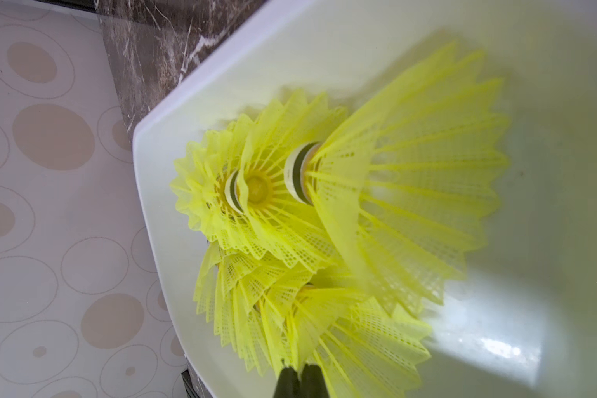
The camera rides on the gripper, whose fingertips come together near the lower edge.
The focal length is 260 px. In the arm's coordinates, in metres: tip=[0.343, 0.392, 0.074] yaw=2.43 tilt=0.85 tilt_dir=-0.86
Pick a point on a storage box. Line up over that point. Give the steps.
Storage box: at (494, 346)
Spot straight below the gripper: (387, 313)
Offset right in the picture ≈ 0.043 m
Offset up in the picture ≈ 0.010 m (measured in the arm's xy plane; from this camera angle, the point appears below the landing spot)
Picture right, in the arm's axes = (cos(yaw), sin(yaw)) = (cos(2.43), sin(2.43)) = (-0.757, 0.653)
Picture up, in the arm's axes = (-sin(yaw), cos(yaw)) = (-0.653, -0.757)
Move = offset right · picture right + offset up · picture up = 0.043 · (-0.757, 0.653) + 0.010 · (-0.653, -0.757) = (-0.039, 0.021) m
Goal = tip + move = (0.343, 0.392) + (-0.039, 0.021) = (0.304, 0.413) m
Distance to move = √((-0.039)² + 0.021²) = 0.044 m
Lined up before the move (within 0.02 m)? 0.044 ≥ 0.02, so no
